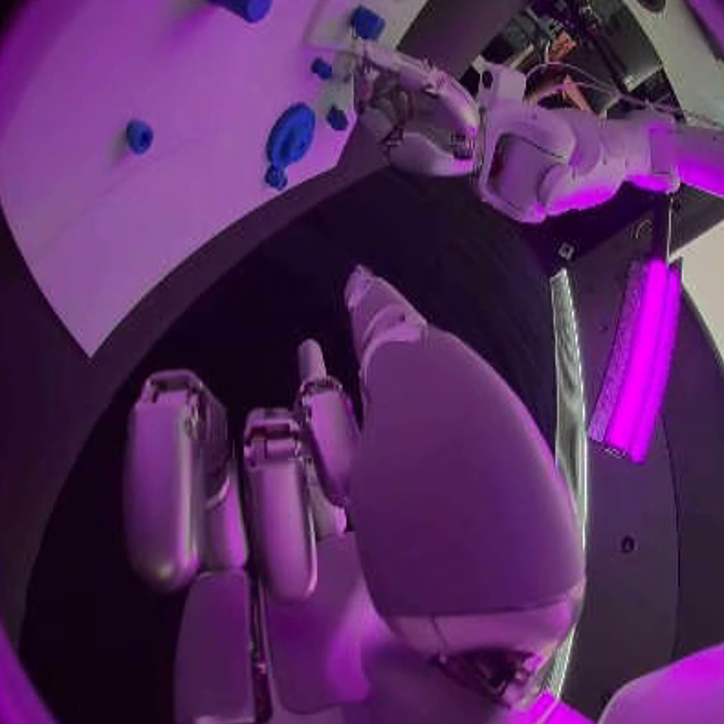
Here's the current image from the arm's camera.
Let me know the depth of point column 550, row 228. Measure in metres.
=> 1.831 metres
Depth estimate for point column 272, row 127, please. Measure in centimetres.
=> 19.3 centimetres
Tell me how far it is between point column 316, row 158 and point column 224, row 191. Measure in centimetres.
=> 15.5 centimetres
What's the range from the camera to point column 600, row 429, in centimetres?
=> 32.7 centimetres
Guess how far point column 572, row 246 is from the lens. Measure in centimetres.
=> 177.3 centimetres
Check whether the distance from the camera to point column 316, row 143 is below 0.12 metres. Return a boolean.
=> false
